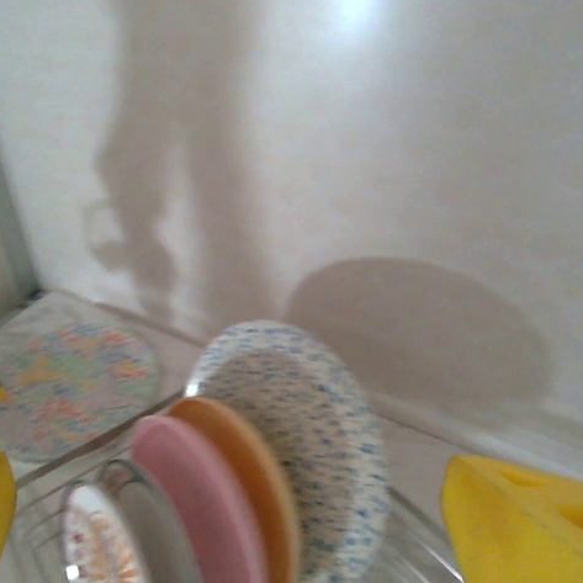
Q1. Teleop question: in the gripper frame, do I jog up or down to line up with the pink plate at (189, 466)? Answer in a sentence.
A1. In the gripper frame, the vertical direction toward the pink plate at (189, 466) is down.

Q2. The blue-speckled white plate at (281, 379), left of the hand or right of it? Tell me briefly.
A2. Right!

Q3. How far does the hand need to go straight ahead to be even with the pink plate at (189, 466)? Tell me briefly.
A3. The pink plate at (189, 466): 22.4 centimetres.

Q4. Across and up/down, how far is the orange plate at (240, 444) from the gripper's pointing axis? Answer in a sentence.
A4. The in-plane displacement from the gripper axis to the orange plate at (240, 444) amounts to 0.9 centimetres to the right and 20.2 centimetres down.

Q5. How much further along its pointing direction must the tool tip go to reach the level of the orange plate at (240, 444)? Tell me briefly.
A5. Close to 23.3 centimetres.

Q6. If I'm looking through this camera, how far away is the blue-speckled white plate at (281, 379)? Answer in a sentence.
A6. It's about 45.6 centimetres away.

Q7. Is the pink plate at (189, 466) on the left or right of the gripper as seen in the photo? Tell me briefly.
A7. Going by the photo, left.

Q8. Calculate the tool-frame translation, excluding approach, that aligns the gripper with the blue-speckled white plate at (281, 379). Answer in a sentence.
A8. Shift 4.9 centimetres to the right and 19.3 centimetres down.

